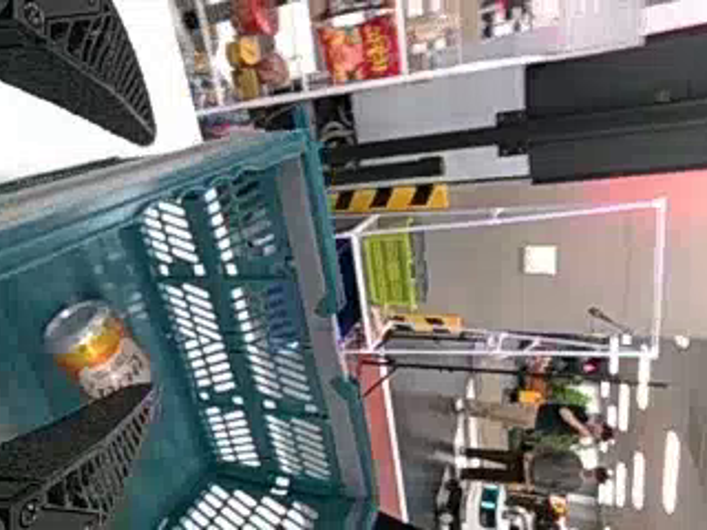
Q1. the bottle at pixel (96, 343) or the surface at (697, 442) nearer to camera
A1. the bottle at pixel (96, 343)

Q2. Along the viewing direction, how far away is the basket at pixel (303, 221)?
A2. 0.44 m

Q3. What is the distance between the camera and the surface at (343, 263)?
A3. 2.14 m

